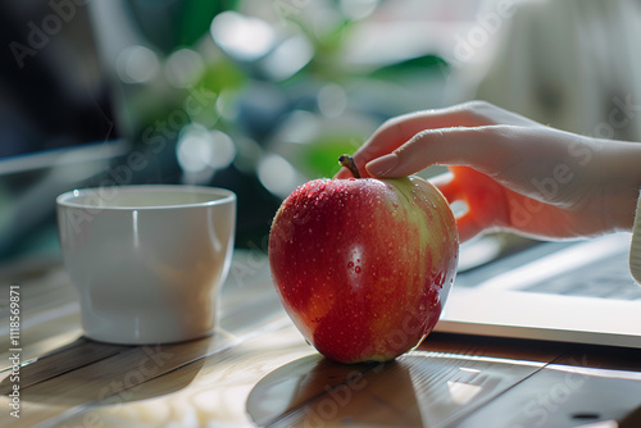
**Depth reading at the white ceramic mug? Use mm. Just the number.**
536

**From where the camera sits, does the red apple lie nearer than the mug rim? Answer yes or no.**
Yes

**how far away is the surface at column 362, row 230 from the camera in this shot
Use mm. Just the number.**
489

